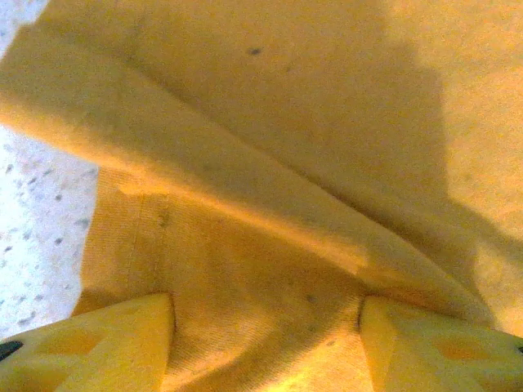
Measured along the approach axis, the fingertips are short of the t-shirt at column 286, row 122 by 2.0 centimetres.
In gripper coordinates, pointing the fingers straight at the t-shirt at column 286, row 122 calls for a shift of 0.5 centimetres right and 5.1 centimetres up.
